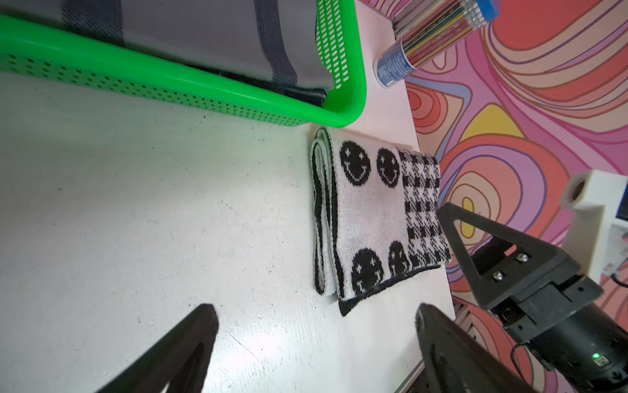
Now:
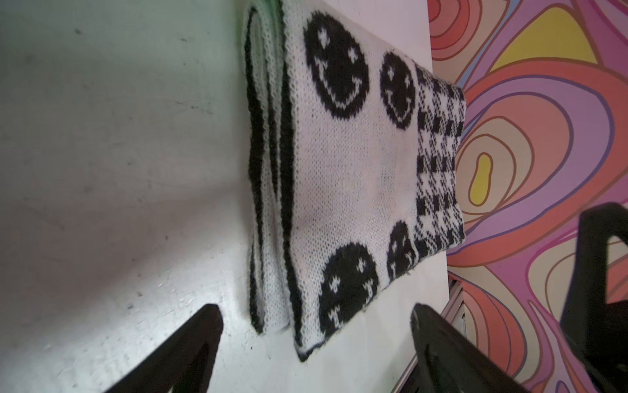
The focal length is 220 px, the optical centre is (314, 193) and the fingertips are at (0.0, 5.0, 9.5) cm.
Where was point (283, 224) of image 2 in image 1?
[333, 236]
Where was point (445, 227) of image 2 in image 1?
[432, 249]
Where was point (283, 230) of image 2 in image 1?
[333, 239]
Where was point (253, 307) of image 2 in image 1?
[317, 282]
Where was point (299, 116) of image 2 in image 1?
[339, 187]
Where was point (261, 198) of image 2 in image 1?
[321, 225]
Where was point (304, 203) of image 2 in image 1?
[342, 226]
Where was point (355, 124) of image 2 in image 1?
[364, 187]
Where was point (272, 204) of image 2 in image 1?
[326, 227]
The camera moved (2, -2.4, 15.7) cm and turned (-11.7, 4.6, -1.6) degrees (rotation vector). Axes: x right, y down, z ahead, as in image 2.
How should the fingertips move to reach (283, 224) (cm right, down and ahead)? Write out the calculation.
Match in image 1: (333, 236)
Lens distortion: small, but non-square pixels can throw off triangulation
Depth by eye: about 13.2 cm
Right of the camera = (x - centre x) * depth / focal length = (283 - 314) * 13.2 / 220 = -1.9 cm
Down from the camera = (y - centre y) * depth / focal length = (224 - 193) * 13.2 / 220 = 1.9 cm
Offset = (right, down, depth) - fingertips = (-1.9, 1.9, 13.2) - (0.0, 5.0, 9.5) = (-1.9, -3.1, 3.7) cm
Between the fingers? no
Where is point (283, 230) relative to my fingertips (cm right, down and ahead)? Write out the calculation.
Match in image 1: (333, 239)
Lens distortion: small, but non-square pixels can throw off triangulation
Depth by eye: about 13.2 cm
Right of the camera = (x - centre x) * depth / focal length = (283 - 314) * 13.2 / 220 = -1.9 cm
Down from the camera = (y - centre y) * depth / focal length = (230 - 193) * 13.2 / 220 = 2.2 cm
Offset = (right, down, depth) - fingertips = (-1.9, 2.2, 13.2) - (0.0, 5.0, 9.5) = (-1.9, -2.8, 3.7) cm
Between the fingers? no
